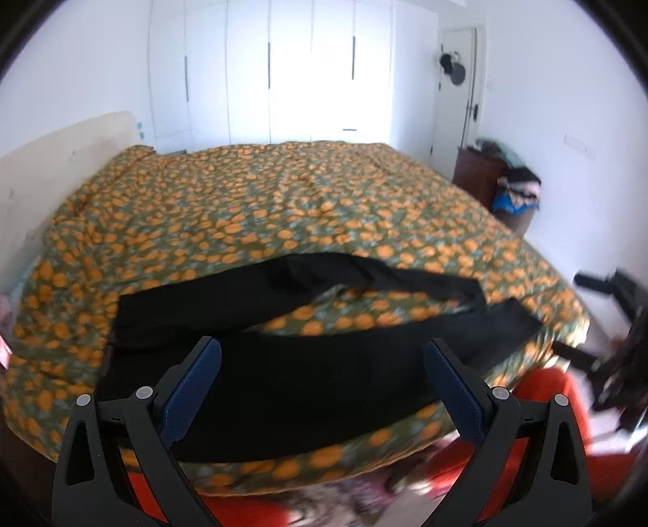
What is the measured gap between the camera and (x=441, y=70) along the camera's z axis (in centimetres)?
222.5

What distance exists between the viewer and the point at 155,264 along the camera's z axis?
0.58 metres

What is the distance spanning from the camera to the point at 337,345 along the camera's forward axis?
41.1 centimetres

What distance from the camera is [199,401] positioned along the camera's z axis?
3.22 inches

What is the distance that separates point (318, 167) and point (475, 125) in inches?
88.22

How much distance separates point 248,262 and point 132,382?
1.296 feet

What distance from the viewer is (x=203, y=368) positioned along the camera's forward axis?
0.09m

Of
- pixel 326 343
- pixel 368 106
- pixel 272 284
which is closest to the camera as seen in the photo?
pixel 326 343

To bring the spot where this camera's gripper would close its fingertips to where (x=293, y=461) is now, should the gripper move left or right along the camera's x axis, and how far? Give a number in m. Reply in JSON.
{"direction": "left", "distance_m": 0.038}

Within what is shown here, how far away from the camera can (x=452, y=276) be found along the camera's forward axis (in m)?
0.55

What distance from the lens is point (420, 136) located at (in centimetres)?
279.7

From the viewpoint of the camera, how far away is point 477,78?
174.7 centimetres

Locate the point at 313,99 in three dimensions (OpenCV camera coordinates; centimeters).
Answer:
(-6.8, -158.5, 199.3)

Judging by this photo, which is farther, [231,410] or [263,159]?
[263,159]

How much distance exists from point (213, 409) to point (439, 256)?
2.078ft

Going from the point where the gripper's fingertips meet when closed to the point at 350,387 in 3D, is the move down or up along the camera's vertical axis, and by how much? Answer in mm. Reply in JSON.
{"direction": "down", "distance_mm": 147}

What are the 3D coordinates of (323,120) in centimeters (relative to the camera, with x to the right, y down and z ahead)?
(2.9, -143.4, 214.5)

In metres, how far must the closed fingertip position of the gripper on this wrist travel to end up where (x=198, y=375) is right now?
0.07

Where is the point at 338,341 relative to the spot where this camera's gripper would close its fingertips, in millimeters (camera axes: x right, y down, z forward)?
(30, 92, 287)

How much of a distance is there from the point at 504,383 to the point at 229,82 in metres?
2.61

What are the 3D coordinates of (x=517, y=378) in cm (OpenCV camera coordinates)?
(37.8, 21.3, 33.4)

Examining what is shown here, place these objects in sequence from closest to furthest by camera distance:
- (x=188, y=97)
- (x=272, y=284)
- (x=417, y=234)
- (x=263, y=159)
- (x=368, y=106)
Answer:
(x=272, y=284) < (x=417, y=234) < (x=263, y=159) < (x=188, y=97) < (x=368, y=106)

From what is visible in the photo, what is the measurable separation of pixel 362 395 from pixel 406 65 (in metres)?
3.32

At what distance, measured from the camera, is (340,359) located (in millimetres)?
389

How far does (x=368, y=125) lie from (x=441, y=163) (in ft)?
4.16

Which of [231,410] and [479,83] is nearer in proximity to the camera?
[231,410]

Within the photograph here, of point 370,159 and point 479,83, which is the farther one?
point 479,83
